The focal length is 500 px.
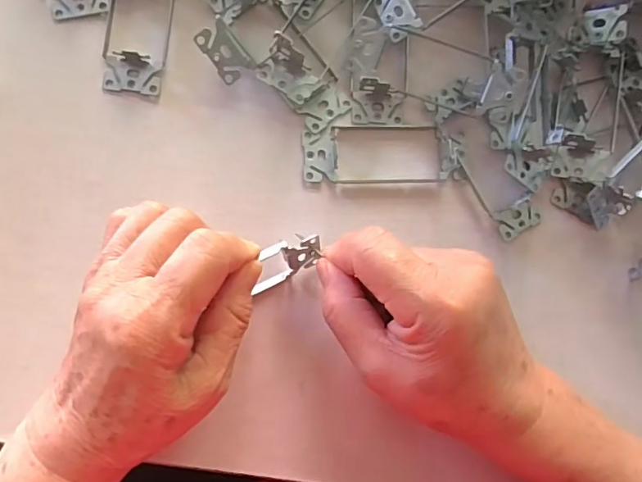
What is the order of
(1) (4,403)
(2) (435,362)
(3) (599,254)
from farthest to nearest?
(3) (599,254), (1) (4,403), (2) (435,362)

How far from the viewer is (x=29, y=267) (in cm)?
28.1

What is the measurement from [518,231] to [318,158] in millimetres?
137

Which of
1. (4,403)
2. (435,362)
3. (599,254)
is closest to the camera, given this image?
(435,362)

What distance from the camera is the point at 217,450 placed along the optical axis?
11.14 inches

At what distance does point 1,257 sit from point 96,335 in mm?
109

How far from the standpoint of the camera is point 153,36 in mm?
298

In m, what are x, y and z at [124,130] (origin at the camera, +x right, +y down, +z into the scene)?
(-0.117, -0.066, 0.296)

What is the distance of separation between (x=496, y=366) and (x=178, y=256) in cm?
15.5

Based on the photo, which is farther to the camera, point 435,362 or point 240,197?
point 240,197

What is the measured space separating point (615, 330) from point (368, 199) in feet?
0.602

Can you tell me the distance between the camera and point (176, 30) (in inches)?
11.87

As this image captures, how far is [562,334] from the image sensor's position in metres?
0.315

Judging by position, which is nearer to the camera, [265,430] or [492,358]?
[492,358]

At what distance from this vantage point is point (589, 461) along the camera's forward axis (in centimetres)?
24.1

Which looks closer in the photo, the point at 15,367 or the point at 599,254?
the point at 15,367

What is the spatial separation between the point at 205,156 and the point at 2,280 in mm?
134

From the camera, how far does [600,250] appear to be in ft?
1.077

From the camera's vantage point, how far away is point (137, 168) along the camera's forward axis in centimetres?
29.6

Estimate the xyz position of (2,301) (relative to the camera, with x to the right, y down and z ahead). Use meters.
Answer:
(-0.178, 0.034, 0.277)

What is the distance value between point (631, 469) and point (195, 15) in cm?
34.9

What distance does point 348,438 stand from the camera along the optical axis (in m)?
0.293

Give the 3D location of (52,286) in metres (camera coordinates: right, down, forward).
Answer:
(-0.152, 0.026, 0.281)
